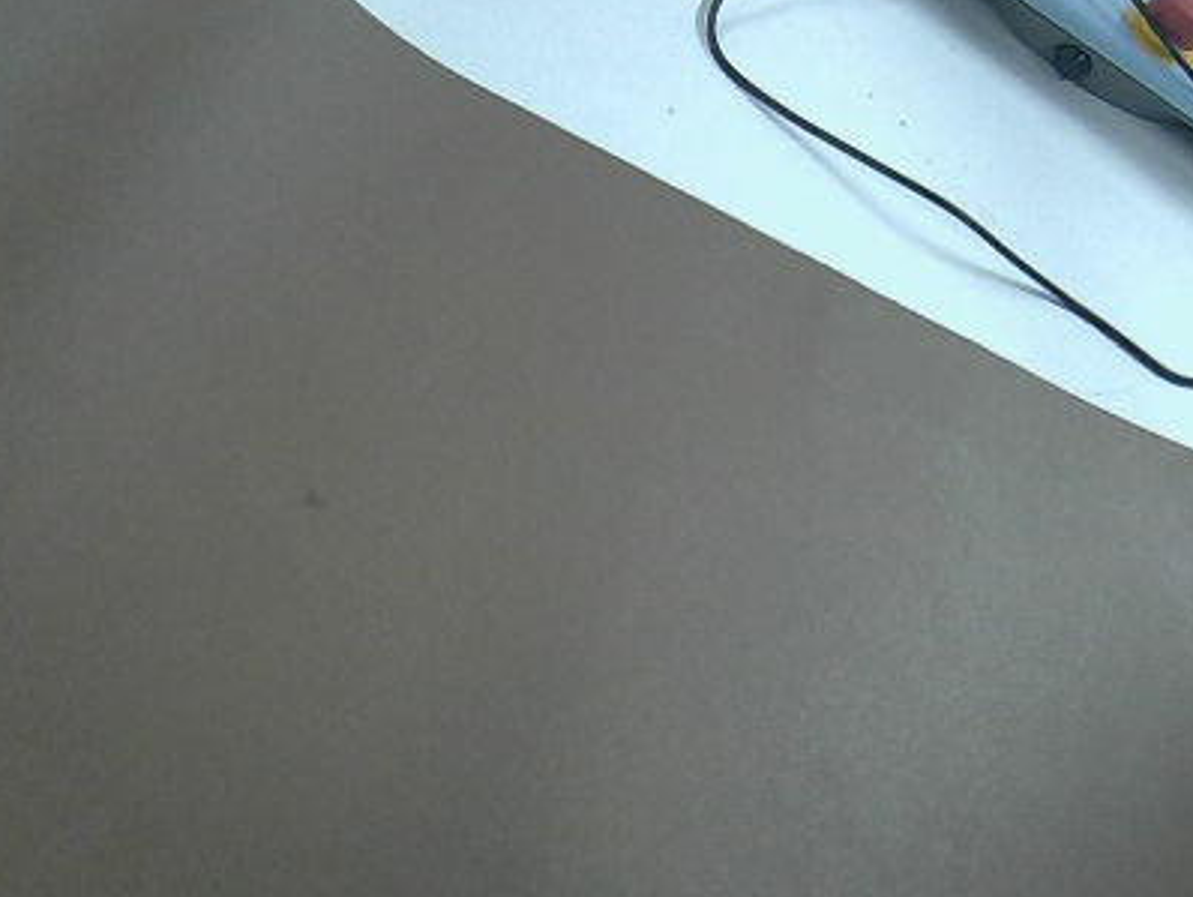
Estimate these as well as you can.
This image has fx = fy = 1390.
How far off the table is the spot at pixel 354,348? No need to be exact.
0 cm.
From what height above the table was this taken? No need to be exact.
22 cm.
